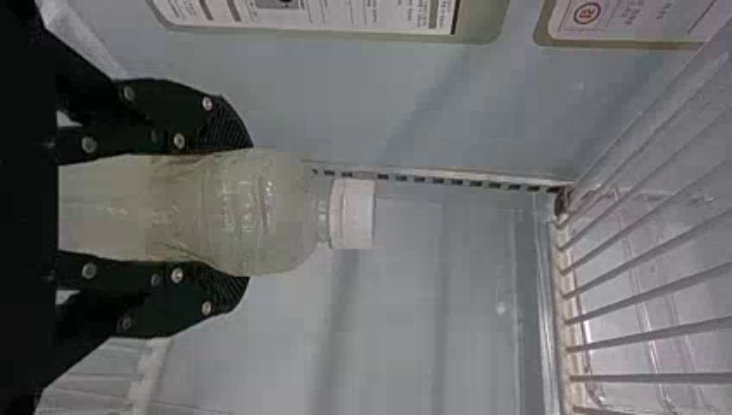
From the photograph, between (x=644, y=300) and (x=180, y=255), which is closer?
(x=180, y=255)

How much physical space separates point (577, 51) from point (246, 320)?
0.274 m

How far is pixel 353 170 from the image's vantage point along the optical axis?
11.32 inches

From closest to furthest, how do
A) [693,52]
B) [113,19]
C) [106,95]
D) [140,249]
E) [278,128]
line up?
[106,95]
[140,249]
[693,52]
[113,19]
[278,128]

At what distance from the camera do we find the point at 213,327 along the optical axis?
286 millimetres

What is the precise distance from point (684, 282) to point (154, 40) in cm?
26.7

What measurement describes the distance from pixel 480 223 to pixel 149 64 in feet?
0.825

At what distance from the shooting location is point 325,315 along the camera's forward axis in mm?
286

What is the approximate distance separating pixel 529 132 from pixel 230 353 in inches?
10.17

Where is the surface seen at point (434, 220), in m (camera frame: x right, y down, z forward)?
(0.051, 0.012, 0.306)

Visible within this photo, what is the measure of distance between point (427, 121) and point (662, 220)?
0.423 ft

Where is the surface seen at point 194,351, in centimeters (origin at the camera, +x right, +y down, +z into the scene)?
(-13.3, 10.9, 27.9)

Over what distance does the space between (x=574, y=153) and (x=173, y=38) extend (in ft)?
0.797

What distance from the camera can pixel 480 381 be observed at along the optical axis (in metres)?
0.261

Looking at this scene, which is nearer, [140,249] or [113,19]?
[140,249]

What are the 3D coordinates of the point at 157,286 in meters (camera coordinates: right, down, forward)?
(-0.076, 0.028, 0.132)

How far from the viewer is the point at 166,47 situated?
19.9 cm

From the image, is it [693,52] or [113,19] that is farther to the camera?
[113,19]

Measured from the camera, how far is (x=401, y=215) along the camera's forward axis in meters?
0.309

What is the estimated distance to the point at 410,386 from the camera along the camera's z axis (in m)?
0.263

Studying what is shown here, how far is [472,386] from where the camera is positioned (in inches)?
10.24

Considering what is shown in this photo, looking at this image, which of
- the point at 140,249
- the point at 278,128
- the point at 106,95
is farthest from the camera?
the point at 278,128

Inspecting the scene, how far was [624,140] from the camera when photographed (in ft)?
0.663
